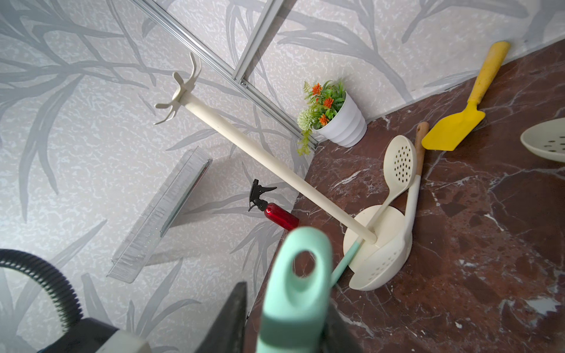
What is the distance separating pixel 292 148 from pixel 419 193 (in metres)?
0.529

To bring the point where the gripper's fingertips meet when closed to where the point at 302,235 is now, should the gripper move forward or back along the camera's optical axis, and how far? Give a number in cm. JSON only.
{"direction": "back", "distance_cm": 2.3}

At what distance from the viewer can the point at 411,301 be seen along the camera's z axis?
29.1cm

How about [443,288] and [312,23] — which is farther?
[312,23]

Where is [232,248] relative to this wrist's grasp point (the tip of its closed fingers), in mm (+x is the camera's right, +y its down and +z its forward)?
(-150, 178, 590)

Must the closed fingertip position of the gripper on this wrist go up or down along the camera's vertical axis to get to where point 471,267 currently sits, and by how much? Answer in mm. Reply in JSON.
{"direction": "down", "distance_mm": 58}

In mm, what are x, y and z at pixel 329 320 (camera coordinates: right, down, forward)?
(19, 46, 69)

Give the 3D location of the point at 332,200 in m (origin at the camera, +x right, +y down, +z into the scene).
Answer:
(0.157, 0.058, 0.555)

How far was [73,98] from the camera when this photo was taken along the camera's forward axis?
0.533 metres

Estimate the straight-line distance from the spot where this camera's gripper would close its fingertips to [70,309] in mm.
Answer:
136

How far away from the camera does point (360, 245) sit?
39.8 cm

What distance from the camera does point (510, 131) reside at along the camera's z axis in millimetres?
295

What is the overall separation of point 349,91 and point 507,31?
0.993 ft

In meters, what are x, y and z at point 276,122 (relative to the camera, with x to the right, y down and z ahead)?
(0.003, -0.209, 0.809)

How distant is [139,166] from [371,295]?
0.657 meters

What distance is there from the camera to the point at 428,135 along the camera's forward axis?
0.378m

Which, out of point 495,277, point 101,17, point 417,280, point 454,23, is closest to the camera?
point 495,277

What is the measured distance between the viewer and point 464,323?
23.8cm

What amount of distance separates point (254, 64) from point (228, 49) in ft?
0.318

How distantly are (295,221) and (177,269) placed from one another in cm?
38.6

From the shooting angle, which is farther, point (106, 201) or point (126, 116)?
point (126, 116)

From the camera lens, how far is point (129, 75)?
600 mm

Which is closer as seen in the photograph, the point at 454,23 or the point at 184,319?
the point at 454,23

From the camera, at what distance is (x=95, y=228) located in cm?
52.9

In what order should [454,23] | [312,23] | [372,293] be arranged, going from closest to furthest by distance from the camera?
[372,293]
[454,23]
[312,23]

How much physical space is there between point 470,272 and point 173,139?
0.731 metres

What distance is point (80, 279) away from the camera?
507 mm
